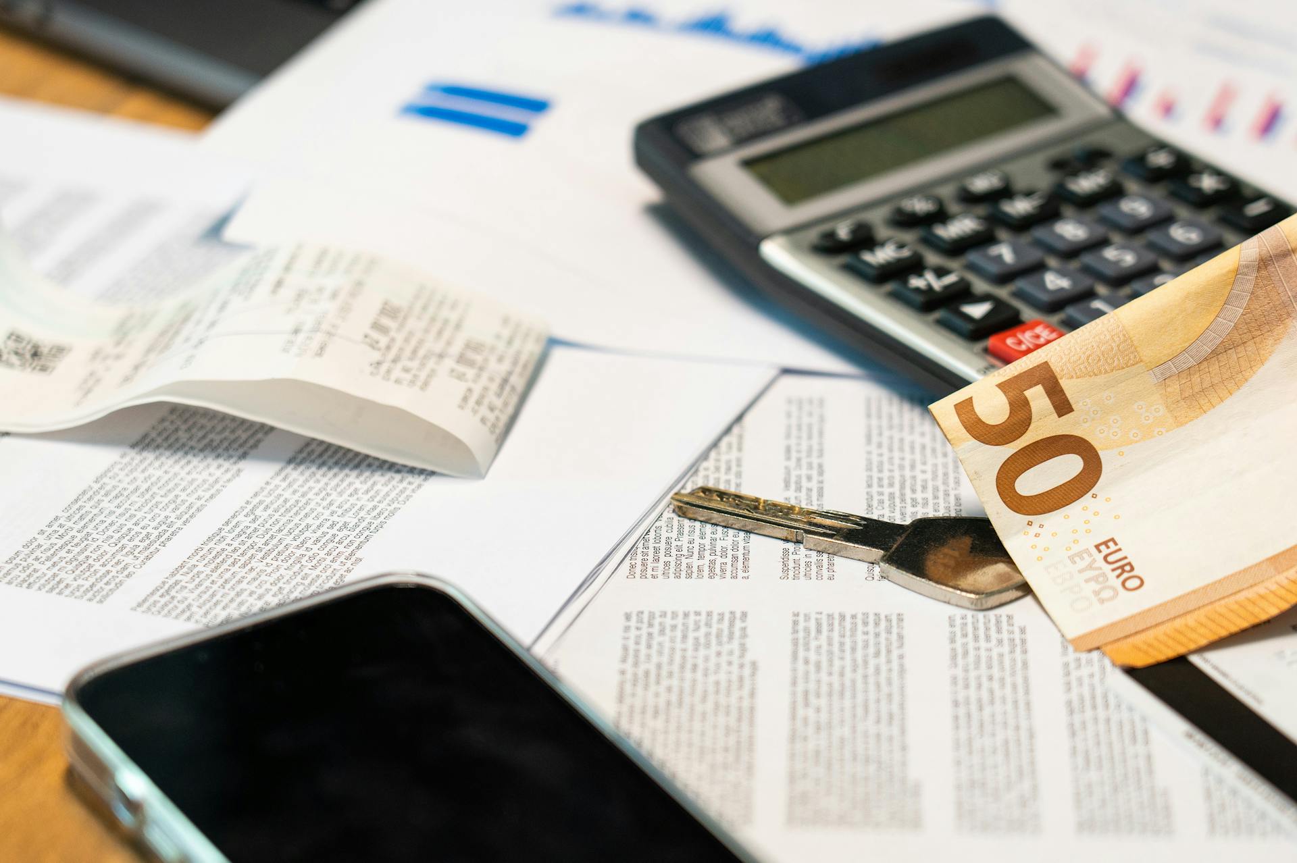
Estimate the true distance between the calculator lcd display at (899, 140) and the key blade at (790, 522). I need it in meters. No need to be exact. Format: JSON
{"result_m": 0.10}

Estimate the true distance between the calculator's black casing at (831, 100) and the metal key at (881, 543). I need it in meters. No need to be exact. Format: JSON
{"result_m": 0.11}

Estimate the true distance between point (105, 184) and point (738, 671). I need it in meters. No need to be exact. Format: JSON
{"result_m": 0.19}

Estimate the true distance between point (157, 479) and point (171, 200). I need it in meters. No need to be exact. Format: JSON
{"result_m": 0.09}

From the camera, how far is the calculator's black casing at (831, 100)? I need it in meters. No need to be exact. Format: JSON
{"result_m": 0.34}

Depth to the metal key, please. I need it in meters. No need to be exact. Format: JSON
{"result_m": 0.27}

From the camera, how far is the calculator lcd display? I need it in meters. No need to be exact. Format: JSON
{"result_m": 0.33}

